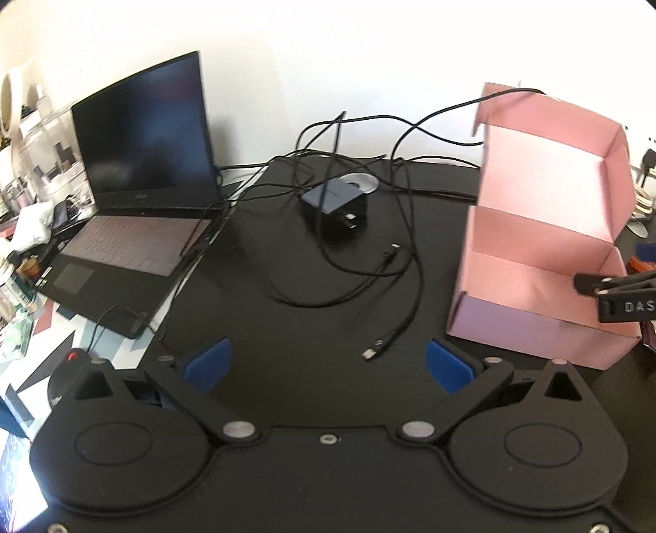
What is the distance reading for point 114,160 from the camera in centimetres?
42.5

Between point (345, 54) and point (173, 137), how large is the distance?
0.28 metres

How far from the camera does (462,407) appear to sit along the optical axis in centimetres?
6.7

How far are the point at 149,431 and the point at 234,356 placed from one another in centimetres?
21.1

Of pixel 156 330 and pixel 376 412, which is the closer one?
pixel 376 412

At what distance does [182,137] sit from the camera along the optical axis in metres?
0.37

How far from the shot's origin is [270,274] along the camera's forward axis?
1.046ft

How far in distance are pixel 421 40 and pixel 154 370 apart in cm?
47.1

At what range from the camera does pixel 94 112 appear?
374 mm

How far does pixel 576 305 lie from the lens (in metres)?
0.23

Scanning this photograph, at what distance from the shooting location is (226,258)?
0.35 metres

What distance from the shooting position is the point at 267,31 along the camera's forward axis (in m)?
0.37

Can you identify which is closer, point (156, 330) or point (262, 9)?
point (156, 330)

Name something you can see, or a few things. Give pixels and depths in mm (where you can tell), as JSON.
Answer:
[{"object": "black desk", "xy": [287, 328], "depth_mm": 270}, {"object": "USB cable", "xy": [379, 349]}, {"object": "clutter", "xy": [25, 197]}, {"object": "laptop", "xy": [135, 197], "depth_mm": 459}]

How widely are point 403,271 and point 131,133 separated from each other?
45.6cm

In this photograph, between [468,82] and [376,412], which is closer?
[376,412]

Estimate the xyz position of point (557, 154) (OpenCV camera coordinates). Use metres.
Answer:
(0.226, -0.113, 0.226)

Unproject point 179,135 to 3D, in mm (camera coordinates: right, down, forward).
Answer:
(-212, -189, 371)
